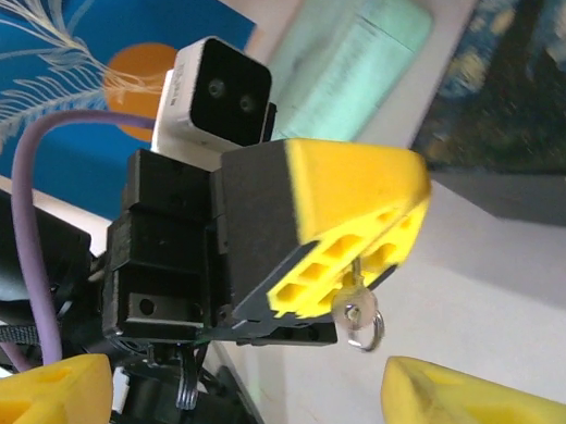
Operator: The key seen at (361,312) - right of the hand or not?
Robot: Yep.
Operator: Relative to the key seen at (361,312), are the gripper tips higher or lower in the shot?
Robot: Lower.
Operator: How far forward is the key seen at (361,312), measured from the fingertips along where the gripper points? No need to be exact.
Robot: 4 centimetres.
